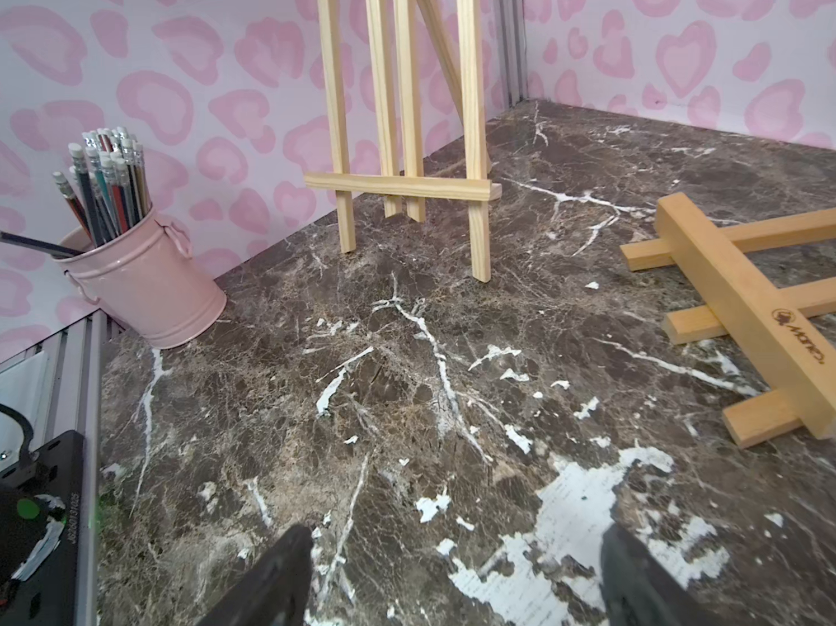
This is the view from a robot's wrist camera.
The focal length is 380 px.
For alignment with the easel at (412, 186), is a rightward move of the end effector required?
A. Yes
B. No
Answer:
B
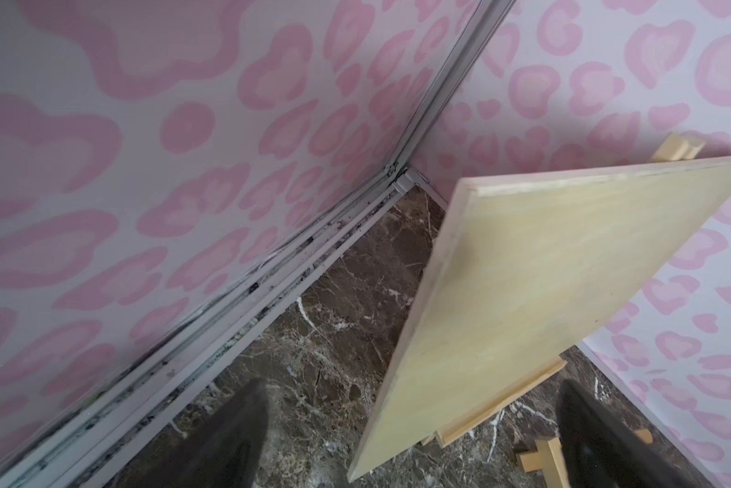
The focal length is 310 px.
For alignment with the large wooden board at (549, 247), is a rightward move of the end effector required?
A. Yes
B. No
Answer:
A
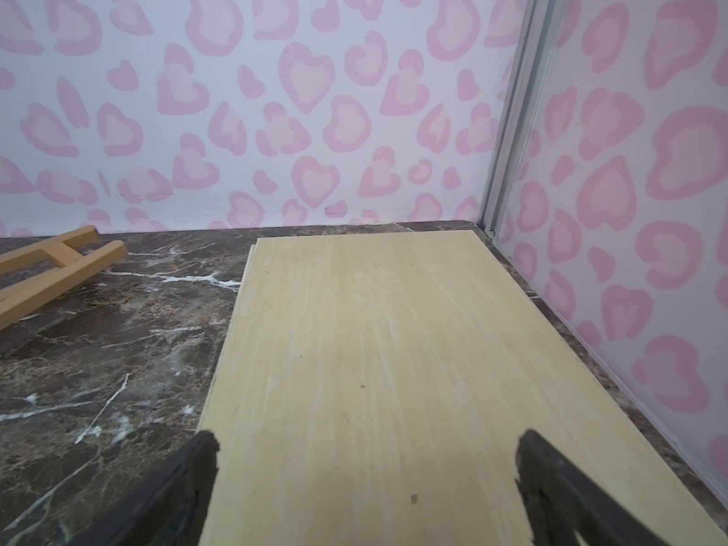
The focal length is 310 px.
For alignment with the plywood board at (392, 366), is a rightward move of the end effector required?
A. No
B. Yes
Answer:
B
